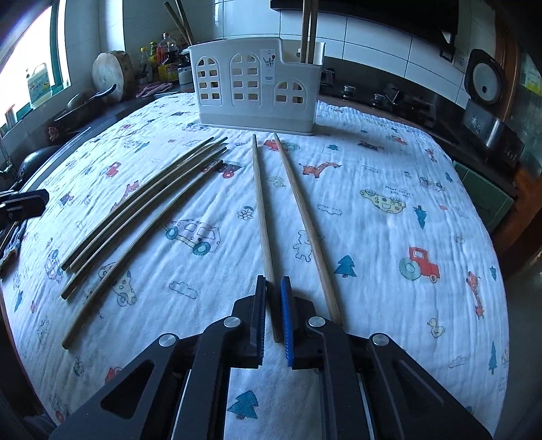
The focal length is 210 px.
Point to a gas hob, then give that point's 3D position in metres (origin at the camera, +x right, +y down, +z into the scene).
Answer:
[382,98], at (0.382, -0.447, 0.527)

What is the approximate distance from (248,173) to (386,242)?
0.146 meters

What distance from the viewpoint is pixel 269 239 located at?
15.3cm

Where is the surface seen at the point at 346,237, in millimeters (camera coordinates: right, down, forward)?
(60, 5, 156)

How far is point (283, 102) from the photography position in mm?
244

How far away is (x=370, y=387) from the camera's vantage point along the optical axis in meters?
0.051

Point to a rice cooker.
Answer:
[488,112]

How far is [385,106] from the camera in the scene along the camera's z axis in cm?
54.4

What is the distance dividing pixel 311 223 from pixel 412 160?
0.238 meters

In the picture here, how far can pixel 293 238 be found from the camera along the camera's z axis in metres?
0.154

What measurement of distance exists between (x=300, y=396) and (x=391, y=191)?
8.22 inches

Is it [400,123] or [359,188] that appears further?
[400,123]

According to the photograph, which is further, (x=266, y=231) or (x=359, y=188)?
(x=359, y=188)

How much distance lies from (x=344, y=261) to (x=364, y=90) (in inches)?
34.90

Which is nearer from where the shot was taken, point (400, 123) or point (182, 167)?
point (182, 167)

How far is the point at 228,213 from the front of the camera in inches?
6.66

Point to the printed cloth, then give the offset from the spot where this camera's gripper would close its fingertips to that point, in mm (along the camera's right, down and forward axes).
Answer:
[372, 210], offset (94, -55, 47)

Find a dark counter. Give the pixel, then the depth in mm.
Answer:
(400, 112), 556 mm

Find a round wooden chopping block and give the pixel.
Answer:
(113, 72)

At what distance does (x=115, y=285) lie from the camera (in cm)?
12.1

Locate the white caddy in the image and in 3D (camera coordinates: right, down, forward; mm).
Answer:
(257, 98), at (-18, -181, 246)

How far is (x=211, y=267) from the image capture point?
5.39 inches

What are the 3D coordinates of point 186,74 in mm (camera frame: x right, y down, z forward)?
(-366, -678, 667)
